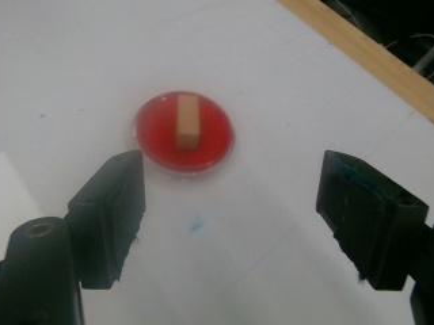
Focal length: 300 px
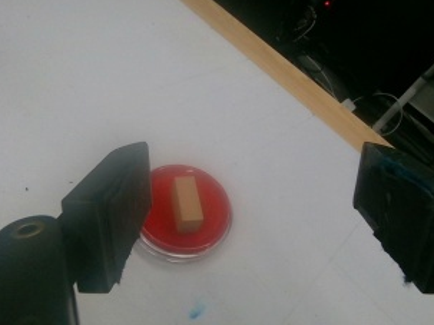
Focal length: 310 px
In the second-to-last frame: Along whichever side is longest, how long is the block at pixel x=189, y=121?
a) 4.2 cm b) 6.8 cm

a)

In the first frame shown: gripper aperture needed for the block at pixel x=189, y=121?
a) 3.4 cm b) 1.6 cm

b)

